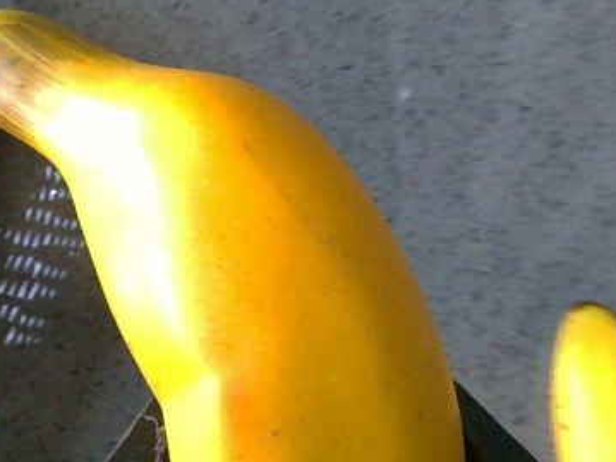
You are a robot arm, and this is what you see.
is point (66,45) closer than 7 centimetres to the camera no
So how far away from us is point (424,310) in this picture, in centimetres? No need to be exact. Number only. 8
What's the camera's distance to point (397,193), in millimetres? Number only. 249
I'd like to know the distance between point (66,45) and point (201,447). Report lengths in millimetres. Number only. 61
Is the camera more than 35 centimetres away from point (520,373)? no
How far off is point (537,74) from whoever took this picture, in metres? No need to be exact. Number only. 0.25
